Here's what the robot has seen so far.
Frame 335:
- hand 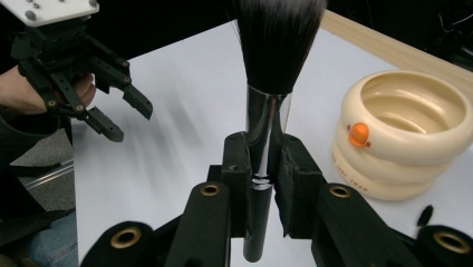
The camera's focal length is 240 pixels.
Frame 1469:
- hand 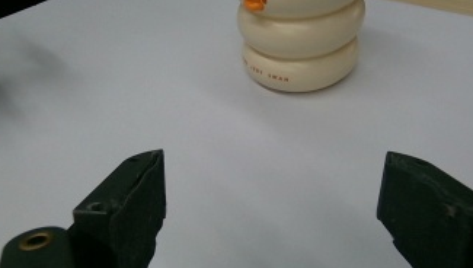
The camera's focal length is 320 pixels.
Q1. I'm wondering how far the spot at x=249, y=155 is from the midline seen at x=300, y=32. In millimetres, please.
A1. around 94 mm

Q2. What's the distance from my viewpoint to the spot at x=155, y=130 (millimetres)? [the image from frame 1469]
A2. around 263 mm

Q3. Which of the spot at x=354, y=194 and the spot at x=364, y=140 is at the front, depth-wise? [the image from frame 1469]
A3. the spot at x=354, y=194

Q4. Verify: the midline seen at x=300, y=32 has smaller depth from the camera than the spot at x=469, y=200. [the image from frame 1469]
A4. no

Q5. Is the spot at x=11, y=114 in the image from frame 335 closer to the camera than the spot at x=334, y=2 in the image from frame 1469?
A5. no

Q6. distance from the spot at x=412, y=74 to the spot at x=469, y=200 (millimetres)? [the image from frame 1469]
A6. around 228 mm

